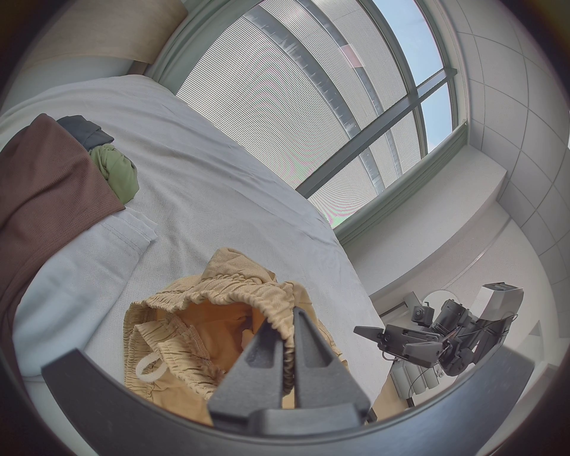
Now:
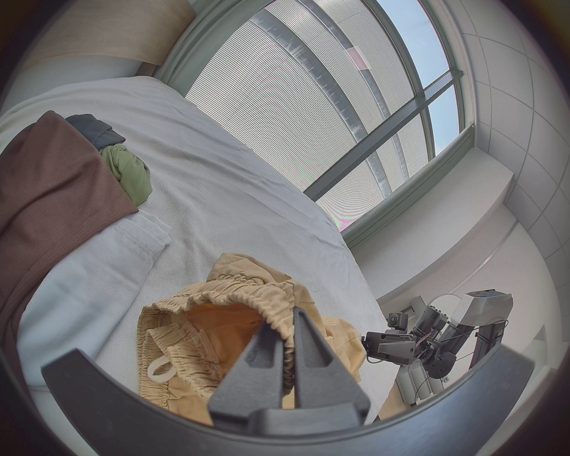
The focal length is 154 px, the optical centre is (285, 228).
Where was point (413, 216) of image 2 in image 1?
[405, 213]
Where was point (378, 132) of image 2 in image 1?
[370, 128]
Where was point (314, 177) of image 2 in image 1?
[306, 174]
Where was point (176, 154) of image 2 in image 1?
[164, 152]
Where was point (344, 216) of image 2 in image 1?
[337, 213]
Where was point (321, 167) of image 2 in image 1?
[313, 164]
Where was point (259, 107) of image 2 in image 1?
[250, 104]
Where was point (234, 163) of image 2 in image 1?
[224, 161]
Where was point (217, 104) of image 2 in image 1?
[208, 101]
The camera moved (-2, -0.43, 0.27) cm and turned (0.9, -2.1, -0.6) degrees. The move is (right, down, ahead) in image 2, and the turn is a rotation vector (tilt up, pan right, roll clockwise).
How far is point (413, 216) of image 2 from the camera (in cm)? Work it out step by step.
In image 1: (405, 213)
Lens distortion: too large to triangulate
Depth by eye ≈ 165.4 cm
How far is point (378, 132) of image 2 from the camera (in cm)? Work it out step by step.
In image 1: (370, 128)
Lens distortion: too large to triangulate
Depth by eye ≈ 118.3 cm
